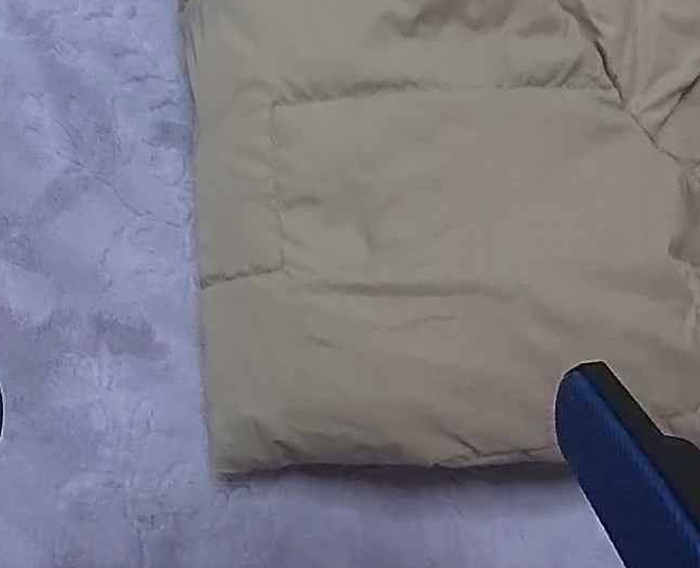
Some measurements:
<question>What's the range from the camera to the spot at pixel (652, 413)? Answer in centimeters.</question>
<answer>21.1 centimeters or so.</answer>
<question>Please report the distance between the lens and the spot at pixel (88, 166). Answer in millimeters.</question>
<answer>Estimated at 288 millimeters.</answer>
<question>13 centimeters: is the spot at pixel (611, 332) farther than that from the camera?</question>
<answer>yes</answer>
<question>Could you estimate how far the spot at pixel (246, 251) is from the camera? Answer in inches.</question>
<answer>It's about 8.7 inches away.</answer>
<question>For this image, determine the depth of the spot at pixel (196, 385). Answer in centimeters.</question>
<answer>It's 27.3 centimeters away.</answer>
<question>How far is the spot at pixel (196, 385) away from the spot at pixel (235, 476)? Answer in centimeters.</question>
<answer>That's roughly 4.2 centimeters.</answer>
